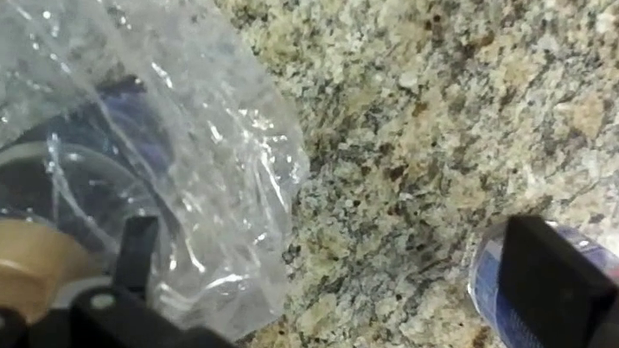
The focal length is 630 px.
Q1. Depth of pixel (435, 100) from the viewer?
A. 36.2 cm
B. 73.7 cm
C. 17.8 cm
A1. A

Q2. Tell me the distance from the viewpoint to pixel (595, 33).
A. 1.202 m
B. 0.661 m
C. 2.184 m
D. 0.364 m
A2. D

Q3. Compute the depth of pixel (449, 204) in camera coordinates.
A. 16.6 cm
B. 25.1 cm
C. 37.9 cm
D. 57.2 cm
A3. C

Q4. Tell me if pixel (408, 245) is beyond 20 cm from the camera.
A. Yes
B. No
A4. A

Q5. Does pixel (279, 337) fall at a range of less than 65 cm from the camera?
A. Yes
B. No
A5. A

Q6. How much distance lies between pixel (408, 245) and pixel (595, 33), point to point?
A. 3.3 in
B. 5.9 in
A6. B

